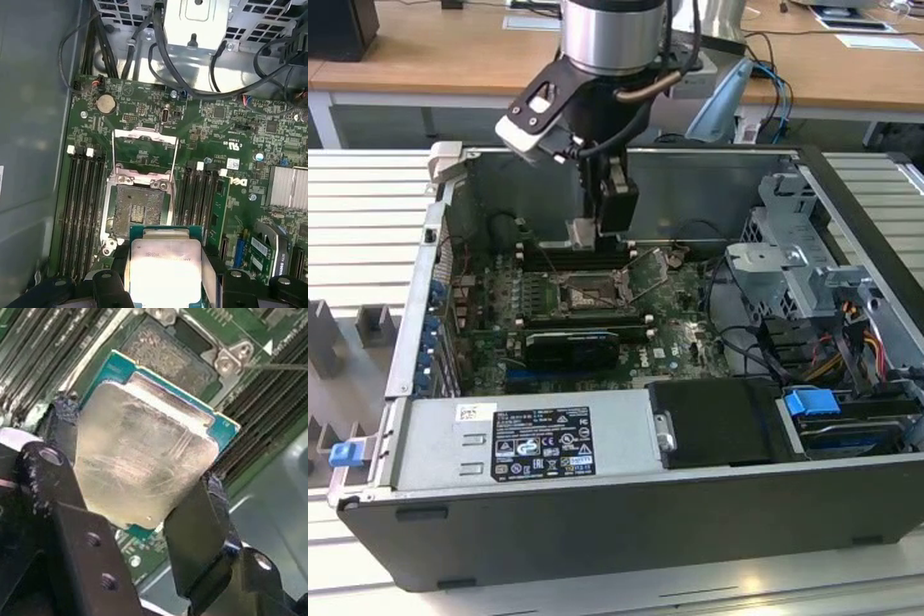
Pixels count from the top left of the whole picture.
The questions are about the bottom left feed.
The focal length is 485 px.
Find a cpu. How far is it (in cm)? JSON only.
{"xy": [144, 453], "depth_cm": 14.3}
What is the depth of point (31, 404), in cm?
26.6
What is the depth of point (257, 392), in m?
0.27
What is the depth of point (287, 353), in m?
0.26
